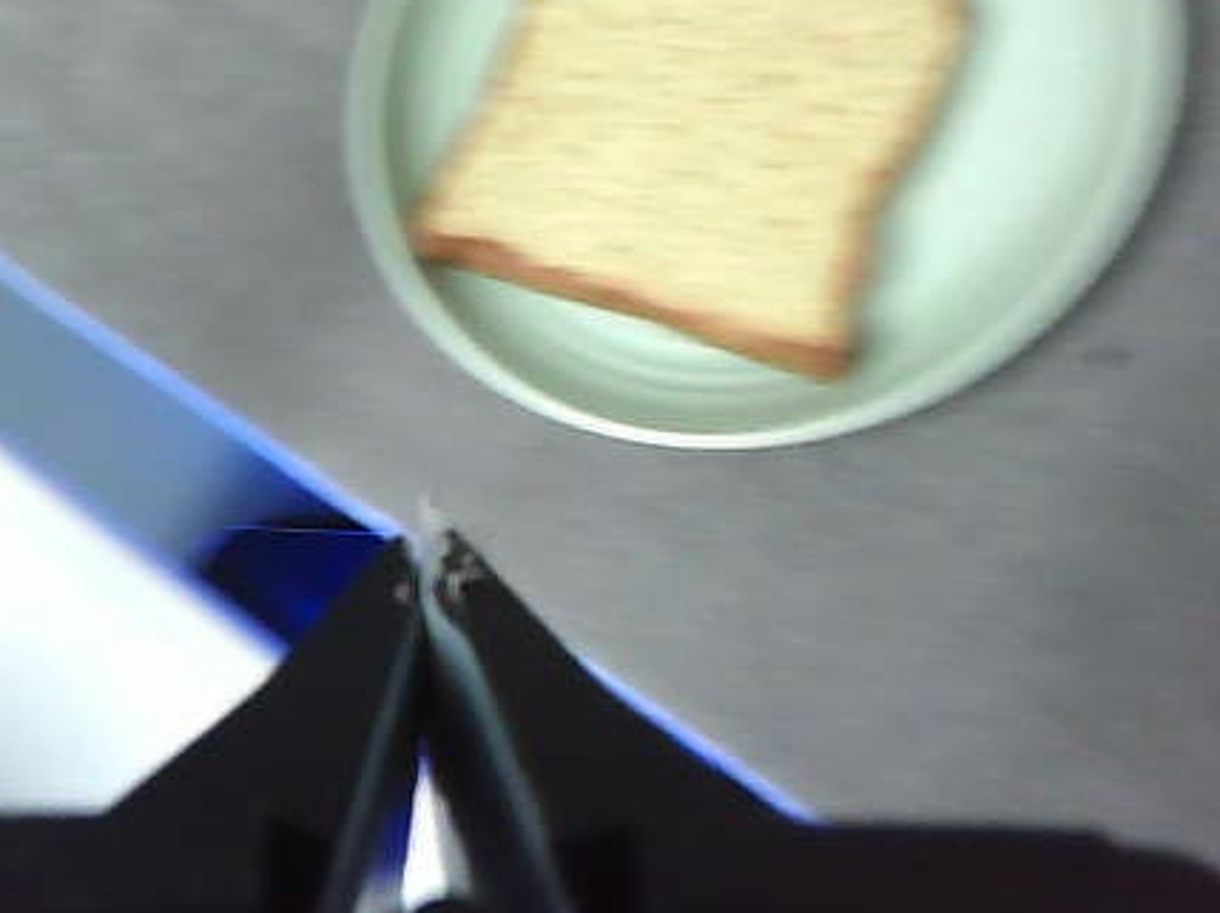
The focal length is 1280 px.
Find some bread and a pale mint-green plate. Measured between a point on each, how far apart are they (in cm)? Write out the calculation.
Bread: pixel (732, 52), depth ≈ 32.8 cm
Pale mint-green plate: pixel (1036, 174), depth ≈ 31.1 cm
Offset in the image plane ≈ 7.7 cm
Depth offset = 32.8 − 31.1 = 1.7 cm
Total distance = √(offset in the image plane² + depth offset²) = √(7.7² + 1.7²) = 7.9 cm
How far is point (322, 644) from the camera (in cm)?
10.4
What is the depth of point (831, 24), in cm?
32.4
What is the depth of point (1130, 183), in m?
0.289
